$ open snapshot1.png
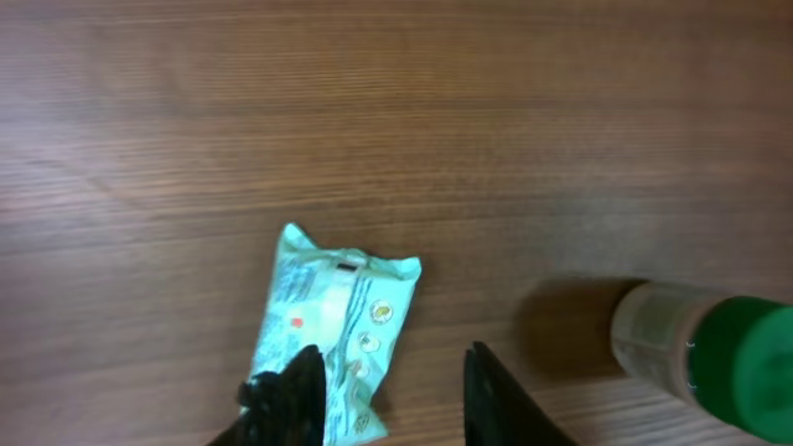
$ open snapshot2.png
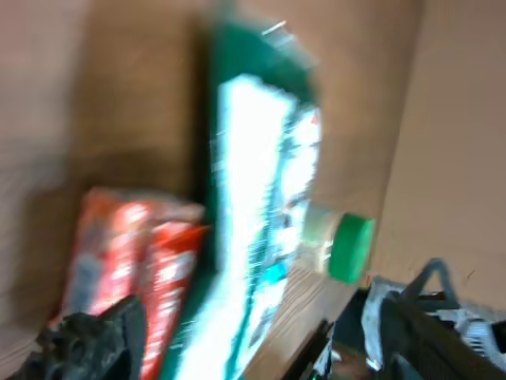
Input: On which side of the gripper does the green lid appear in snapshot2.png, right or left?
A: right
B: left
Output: A
